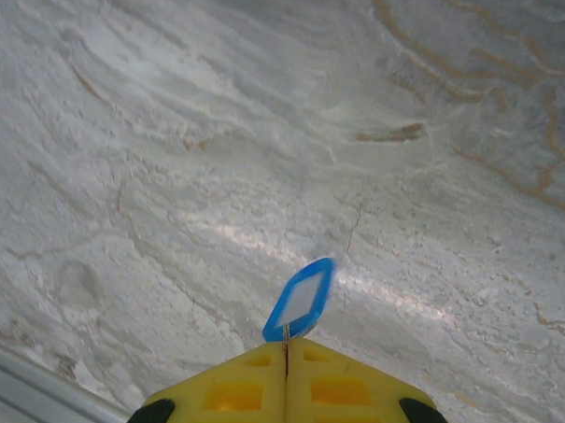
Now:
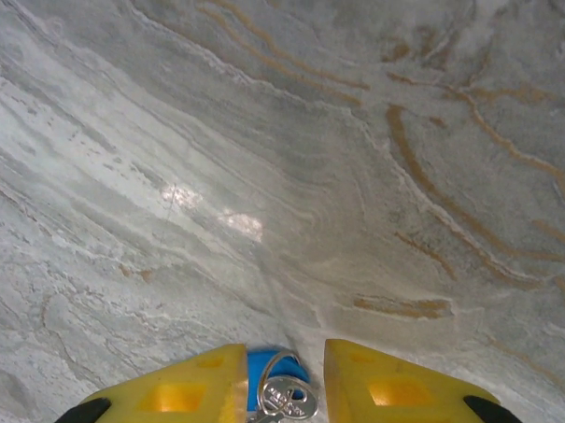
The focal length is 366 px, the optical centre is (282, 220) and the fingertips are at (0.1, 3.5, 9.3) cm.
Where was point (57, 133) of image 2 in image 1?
[145, 41]
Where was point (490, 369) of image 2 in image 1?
[459, 176]
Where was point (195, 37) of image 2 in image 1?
out of view
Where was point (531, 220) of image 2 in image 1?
[471, 49]
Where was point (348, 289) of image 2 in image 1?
[352, 127]
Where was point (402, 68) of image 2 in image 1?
out of view
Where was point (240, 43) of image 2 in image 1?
out of view
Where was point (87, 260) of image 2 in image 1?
[158, 142]
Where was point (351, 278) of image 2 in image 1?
[353, 117]
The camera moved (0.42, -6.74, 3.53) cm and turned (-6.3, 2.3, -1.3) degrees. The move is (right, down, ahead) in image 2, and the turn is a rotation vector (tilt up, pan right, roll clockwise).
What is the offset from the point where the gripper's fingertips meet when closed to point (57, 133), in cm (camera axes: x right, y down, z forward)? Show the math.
Match in image 1: (145, 41)
Lens distortion: small
With the camera's turn undone = (145, 41) rotated by (6.3, -2.3, 1.3) degrees = (123, -19)
Parallax in y = -19 - 133 = -152 px
Pixels from centre = -19 - 220 = -239 px
Depth = (focal length * move down - pixels from centre * move ahead) / parallax = (366 * (-6.74) - (-239) * 3.53) / (-152) = (-2466.84 - (-843.67)) / (-152) = -1623.17 / (-152) = 10.7 cm
Right of the camera = (x - centre x) * depth / focal length = (57 - 282) * 10.7 / 366 = -6.6 cm
Down from the camera = (y - centre y) * depth / focal length = (133 - 220) * 10.7 / 366 = -2.5 cm
From the fingertips = (right, down, depth) - fingertips = (-6.6, -2.5, 10.7) - (0.1, 3.5, 9.3) = (-6.7, -6.0, 1.4) cm
Is that point where the fingertips would close? no
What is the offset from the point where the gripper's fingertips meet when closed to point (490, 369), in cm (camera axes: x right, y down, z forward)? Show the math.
Match in image 1: (459, 176)
Lens distortion: small
With the camera's turn undone = (459, 176) rotated by (6.3, -2.3, 1.3) degrees = (446, 140)
Parallax in y = 140 - 369 = -229 px
Pixels from centre = 140 - 220 = -80 px
Depth = (focal length * move down - pixels from centre * move ahead) / parallax = (366 * (-6.74) - (-80) * 3.53) / (-229) = (-2466.84 - (-282.4)) / (-229) = -2184.44 / (-229) = 9.5 cm
Right of the camera = (x - centre x) * depth / focal length = (490 - 282) * 9.5 / 366 = 5.4 cm
Down from the camera = (y - centre y) * depth / focal length = (369 - 220) * 9.5 / 366 = 3.9 cm
From the fingertips = (right, down, depth) - fingertips = (5.4, 3.9, 9.5) - (0.1, 3.5, 9.3) = (5.3, 0.4, 0.2) cm
Is that point where the fingertips would close? no
